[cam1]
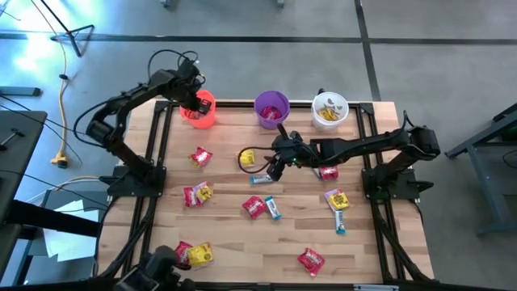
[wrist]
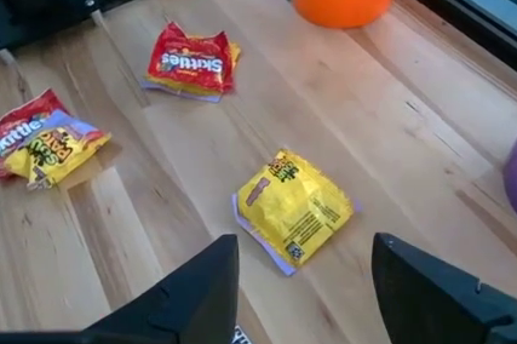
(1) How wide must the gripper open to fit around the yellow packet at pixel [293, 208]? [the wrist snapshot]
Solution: ~72 millimetres
